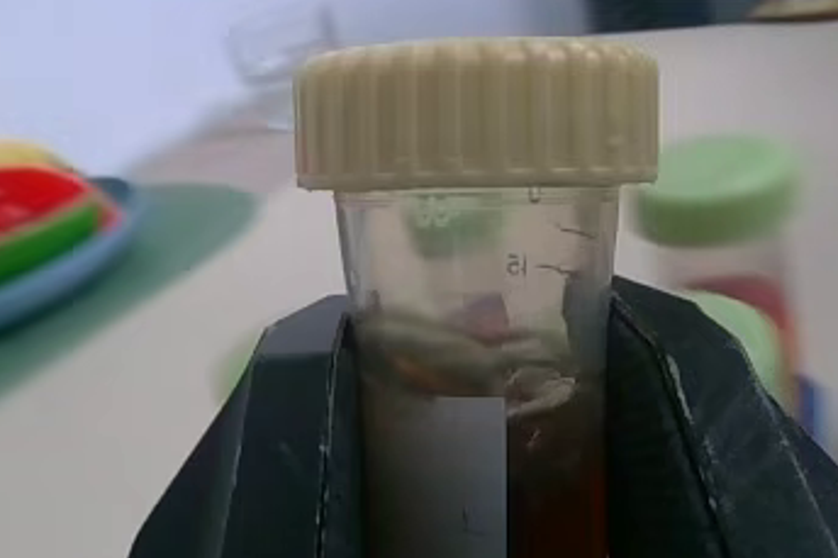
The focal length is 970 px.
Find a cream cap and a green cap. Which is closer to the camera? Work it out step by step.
Cream cap: pixel (517, 110), depth: about 7.5 cm
Green cap: pixel (722, 188), depth: about 19.8 cm
Comparison: 7.5 < 19.8
Closer: cream cap
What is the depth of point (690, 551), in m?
0.064
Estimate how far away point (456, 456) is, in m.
0.080
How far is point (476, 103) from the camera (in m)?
0.075
